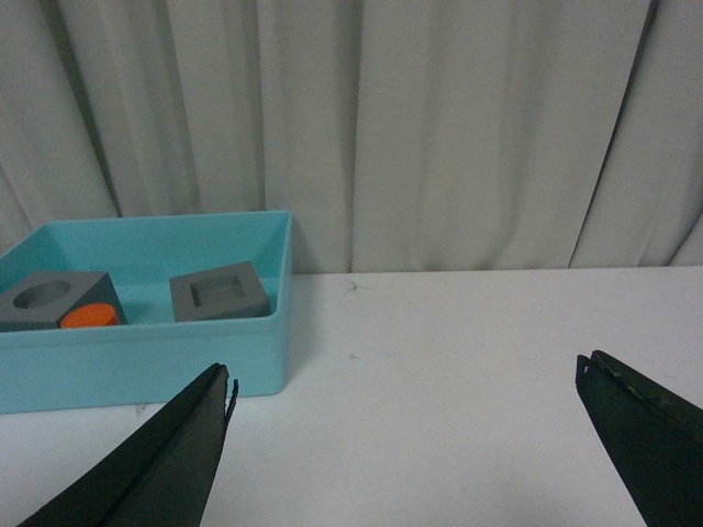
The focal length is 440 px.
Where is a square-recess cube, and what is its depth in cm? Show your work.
Location: (227, 291)
Edge pixels: (173, 301), (262, 287)
Size in pixels = √((262 − 173)² + (301 − 287)²) = 90 px
True size ≈ 8.9 cm
Depth = focal length × true size ÷ size in pixels = 440 × 8.9 ÷ 90 = 43.5 cm
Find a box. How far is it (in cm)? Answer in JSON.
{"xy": [137, 362], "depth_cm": 39.4}
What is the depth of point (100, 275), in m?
0.475
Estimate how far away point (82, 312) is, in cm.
41.8
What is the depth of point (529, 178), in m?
0.555
